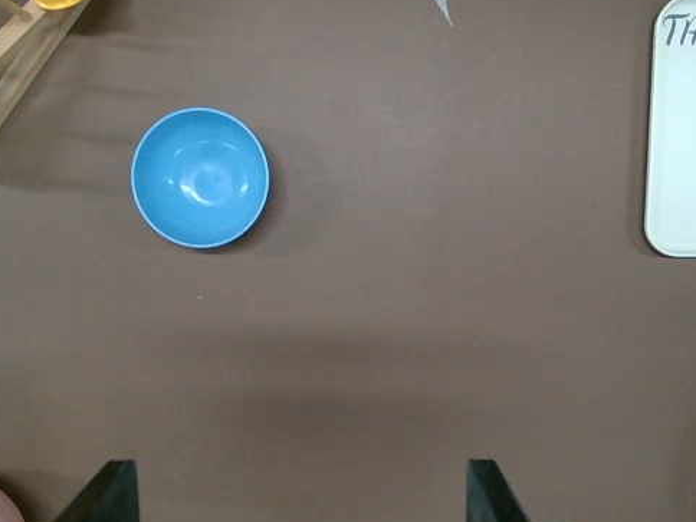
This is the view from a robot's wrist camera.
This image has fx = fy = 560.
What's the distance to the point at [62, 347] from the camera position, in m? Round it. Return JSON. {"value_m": 0.60}
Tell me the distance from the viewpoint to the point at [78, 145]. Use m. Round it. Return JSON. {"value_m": 0.59}
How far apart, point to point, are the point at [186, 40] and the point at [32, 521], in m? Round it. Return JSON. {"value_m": 0.56}
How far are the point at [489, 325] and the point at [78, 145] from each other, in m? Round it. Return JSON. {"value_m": 0.48}
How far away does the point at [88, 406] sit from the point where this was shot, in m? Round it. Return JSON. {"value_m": 0.61}
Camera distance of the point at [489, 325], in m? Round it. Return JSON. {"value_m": 0.60}
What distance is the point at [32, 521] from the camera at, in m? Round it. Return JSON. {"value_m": 0.62}
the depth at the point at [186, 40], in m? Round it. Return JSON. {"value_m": 0.58}
